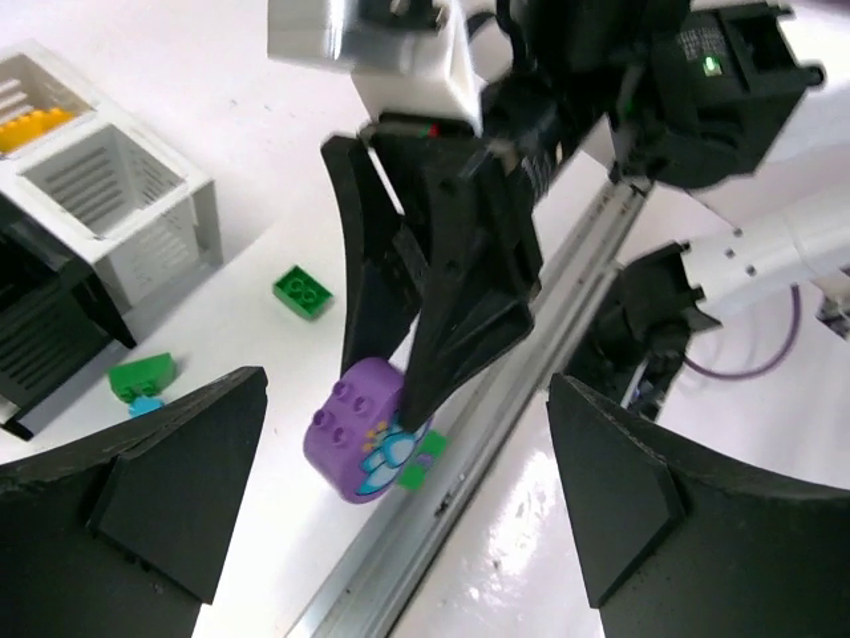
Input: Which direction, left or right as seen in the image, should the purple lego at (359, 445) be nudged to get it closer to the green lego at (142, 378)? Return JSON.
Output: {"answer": "left"}
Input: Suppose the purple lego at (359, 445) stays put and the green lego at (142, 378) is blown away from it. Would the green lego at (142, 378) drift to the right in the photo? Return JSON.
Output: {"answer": "no"}
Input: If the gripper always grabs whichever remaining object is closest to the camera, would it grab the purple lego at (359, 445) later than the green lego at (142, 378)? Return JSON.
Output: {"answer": "no"}
